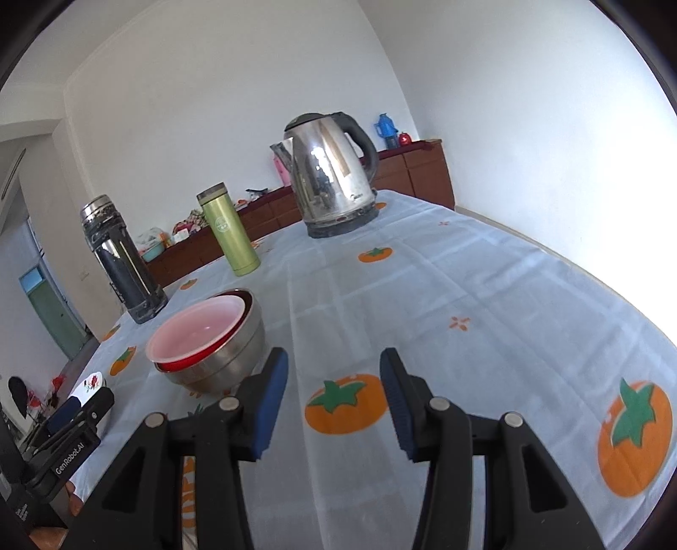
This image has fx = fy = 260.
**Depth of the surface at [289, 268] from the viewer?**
43.1 cm

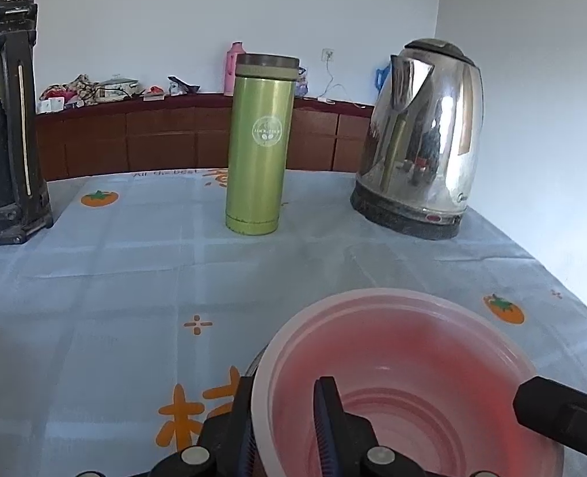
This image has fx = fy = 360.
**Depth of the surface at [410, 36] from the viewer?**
219.9 cm

